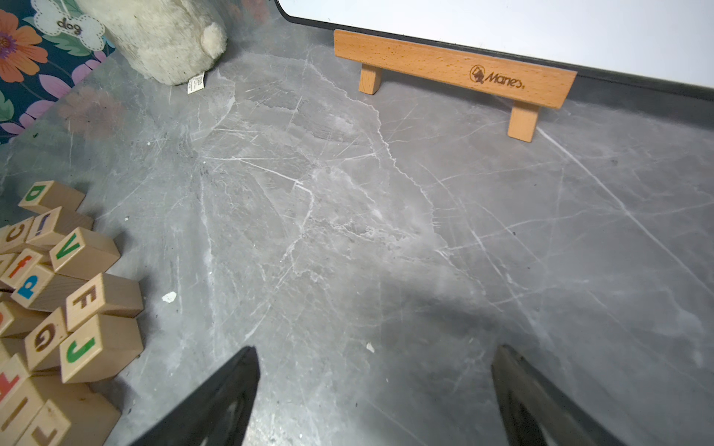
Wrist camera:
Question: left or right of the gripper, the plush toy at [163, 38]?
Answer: Left.

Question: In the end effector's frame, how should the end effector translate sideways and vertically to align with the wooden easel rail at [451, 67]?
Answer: Right: 5.9 centimeters and up: 9.8 centimeters.

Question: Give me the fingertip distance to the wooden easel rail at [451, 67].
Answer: 18.6 centimeters.

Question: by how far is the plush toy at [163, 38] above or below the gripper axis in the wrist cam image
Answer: Up: 13.4 centimeters.

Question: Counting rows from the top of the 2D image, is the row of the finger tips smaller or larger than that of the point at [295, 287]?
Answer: Larger.

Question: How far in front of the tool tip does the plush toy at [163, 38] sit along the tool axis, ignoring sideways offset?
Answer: 29.6 centimeters.

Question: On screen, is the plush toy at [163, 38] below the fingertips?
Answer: No.

